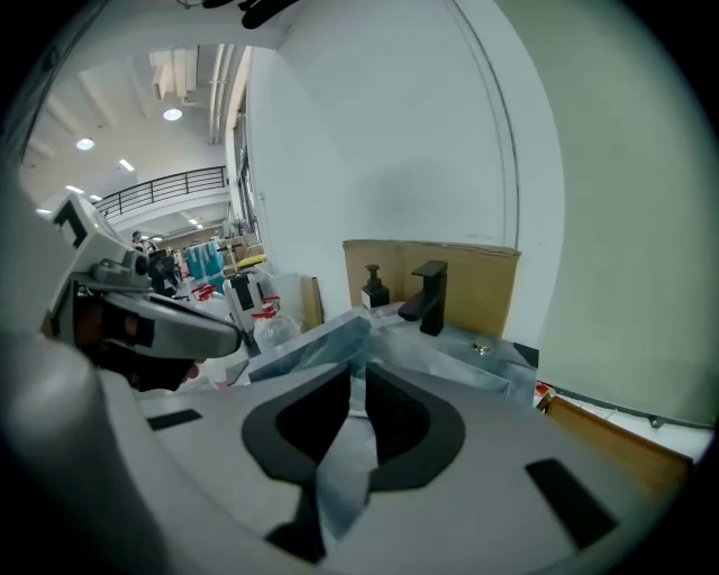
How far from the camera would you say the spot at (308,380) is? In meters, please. 0.078 meters
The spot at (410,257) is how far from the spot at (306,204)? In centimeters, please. 71.6 centimeters
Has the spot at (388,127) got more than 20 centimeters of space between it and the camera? yes
